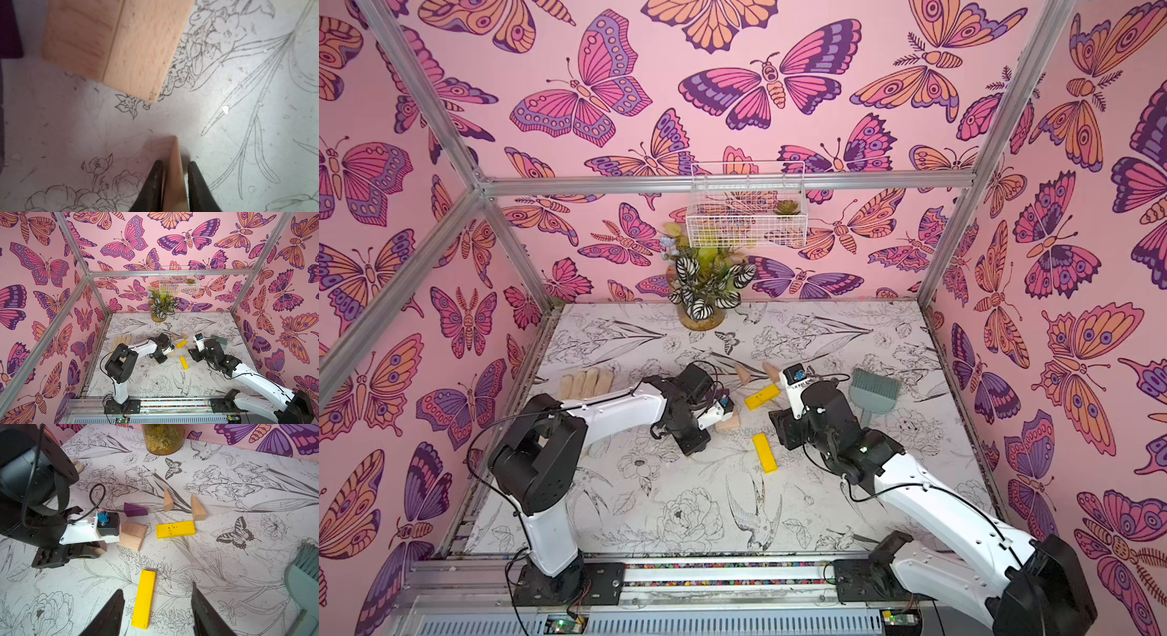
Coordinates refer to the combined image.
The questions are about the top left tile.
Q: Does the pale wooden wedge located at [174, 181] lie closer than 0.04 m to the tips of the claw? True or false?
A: true
